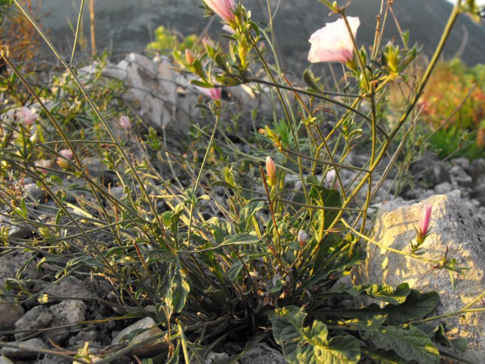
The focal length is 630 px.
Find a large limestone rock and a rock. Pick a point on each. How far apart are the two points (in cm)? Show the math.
Large limestone rock: at (168, 93), depth ~ 108.3 cm
Rock: at (144, 335), depth ~ 55.6 cm
Gap across the image ~ 29.2 cm
Depth gap = 108.3 - 55.6 = 52.7 cm
Straight-line distance = sqrt(gap across the image**2 + depth gap**2) = sqrt(29.2**2 + 52.7**2) = 60.2 cm
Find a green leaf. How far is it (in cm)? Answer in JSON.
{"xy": [381, 292], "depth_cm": 59.5}
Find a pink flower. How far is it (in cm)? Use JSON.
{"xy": [333, 42], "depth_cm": 47.2}
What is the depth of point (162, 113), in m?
1.03
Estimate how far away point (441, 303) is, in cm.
59.7
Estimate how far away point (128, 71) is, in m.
1.05
